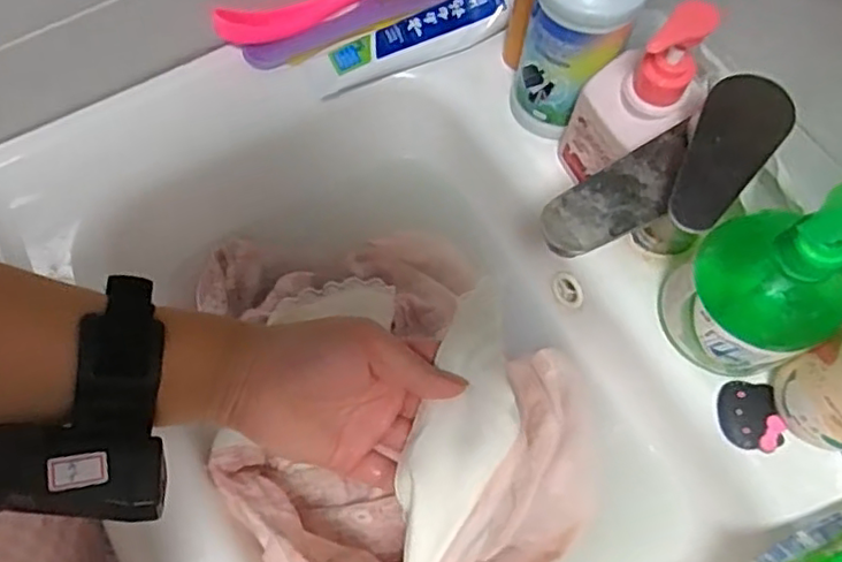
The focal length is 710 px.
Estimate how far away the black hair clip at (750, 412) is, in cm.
43.8
